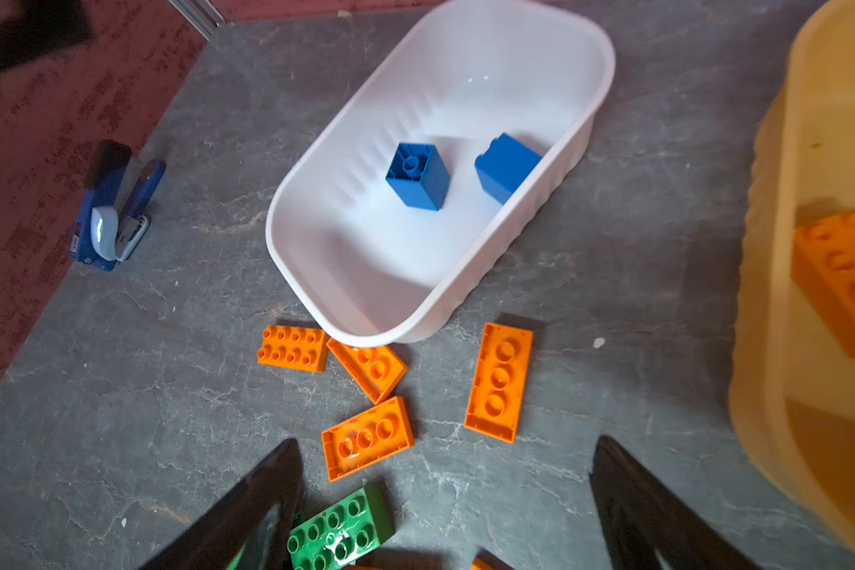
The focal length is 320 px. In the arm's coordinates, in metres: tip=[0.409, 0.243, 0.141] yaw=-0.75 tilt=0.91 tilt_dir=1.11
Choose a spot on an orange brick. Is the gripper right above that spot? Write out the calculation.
Orange brick: at (496, 398)
Where the gripper would land: (504, 438)
Error right in the picture ≈ -0.003 m
Error up in the picture ≈ 0.022 m
Picture right, in the arm's axes = (cos(yaw), sin(yaw)) = (cos(-0.75), sin(-0.75)) = (0.732, -0.682)
Picture up, in the arm's axes = (-sin(yaw), cos(yaw)) = (0.682, 0.732)
Move = error right × picture right + error up × picture up = -0.003 × (0.732, -0.682) + 0.022 × (0.682, 0.732) = (0.013, 0.018) m
Goal = tip + move = (0.409, 0.243) + (0.013, 0.018) = (0.422, 0.261) m
Length of the move = √(0.013² + 0.018²) = 0.022 m
Lined up (within 0.02 m)? 0.022 ≥ 0.02, so no
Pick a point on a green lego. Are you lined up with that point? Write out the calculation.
Green lego: at (353, 527)
Where the gripper would land: (504, 438)
Error right in the picture ≈ -0.096 m
Error up in the picture ≈ -0.048 m
Picture right, in the arm's axes = (cos(yaw), sin(yaw)) = (cos(-0.75), sin(-0.75)) = (0.732, -0.682)
Picture up, in the arm's axes = (-sin(yaw), cos(yaw)) = (0.682, 0.732)
Move = error right × picture right + error up × picture up = -0.096 × (0.732, -0.682) + (-0.048) × (0.682, 0.732) = (-0.103, 0.030) m
Goal = tip + move = (0.409, 0.243) + (-0.103, 0.030) = (0.306, 0.273) m
Length of the move = √((-0.103)² + 0.030²) = 0.107 m
Lined up (within 0.02 m)? 0.107 ≥ 0.02, so no
